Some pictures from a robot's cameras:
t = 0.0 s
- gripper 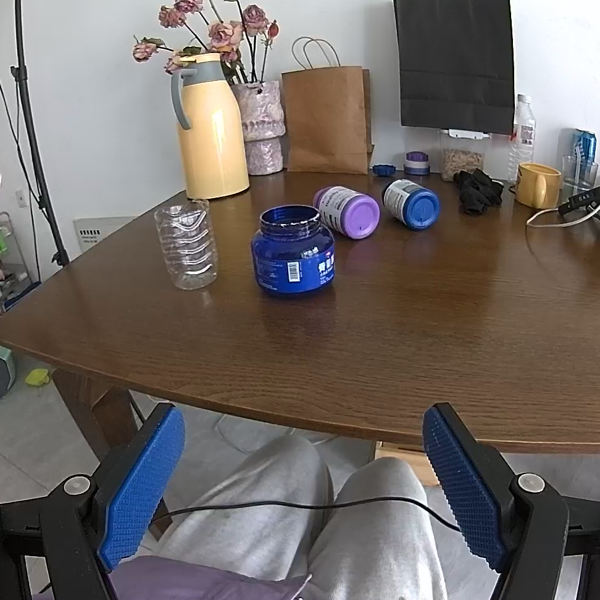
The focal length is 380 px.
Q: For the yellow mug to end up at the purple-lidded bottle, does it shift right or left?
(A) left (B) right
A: A
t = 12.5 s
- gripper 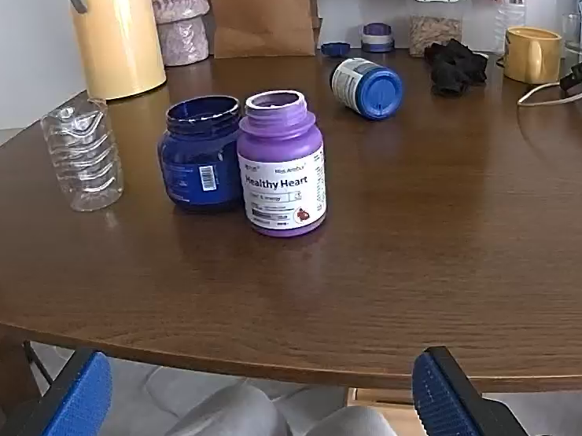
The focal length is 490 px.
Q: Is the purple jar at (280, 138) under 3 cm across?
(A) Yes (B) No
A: B
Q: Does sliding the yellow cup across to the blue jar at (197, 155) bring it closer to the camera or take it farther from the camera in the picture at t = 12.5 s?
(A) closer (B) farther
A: A
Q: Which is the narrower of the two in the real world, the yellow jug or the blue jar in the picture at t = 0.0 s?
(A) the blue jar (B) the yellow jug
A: A
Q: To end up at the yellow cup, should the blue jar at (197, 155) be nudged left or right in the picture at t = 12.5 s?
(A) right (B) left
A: A
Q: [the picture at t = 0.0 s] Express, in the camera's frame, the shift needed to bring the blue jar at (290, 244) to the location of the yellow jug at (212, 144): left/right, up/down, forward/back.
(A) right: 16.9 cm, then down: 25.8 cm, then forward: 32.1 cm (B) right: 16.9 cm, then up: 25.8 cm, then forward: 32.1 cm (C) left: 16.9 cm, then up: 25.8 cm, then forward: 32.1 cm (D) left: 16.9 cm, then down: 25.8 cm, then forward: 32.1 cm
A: C
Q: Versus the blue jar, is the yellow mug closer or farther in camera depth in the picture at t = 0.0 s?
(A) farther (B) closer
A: A
